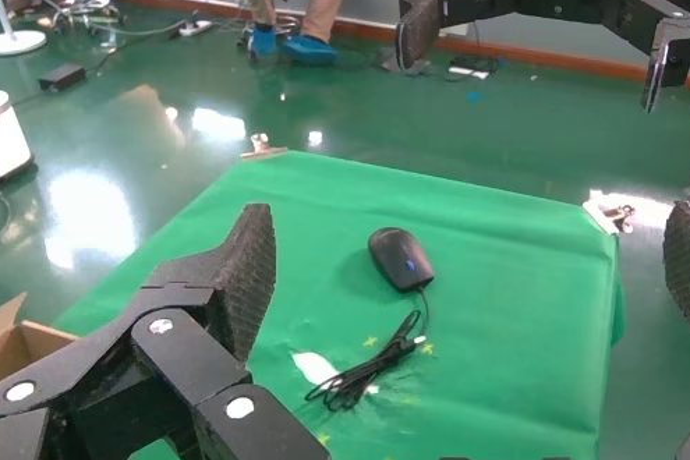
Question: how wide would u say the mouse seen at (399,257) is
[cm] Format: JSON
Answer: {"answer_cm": 6}

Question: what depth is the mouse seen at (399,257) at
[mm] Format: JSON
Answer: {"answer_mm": 750}

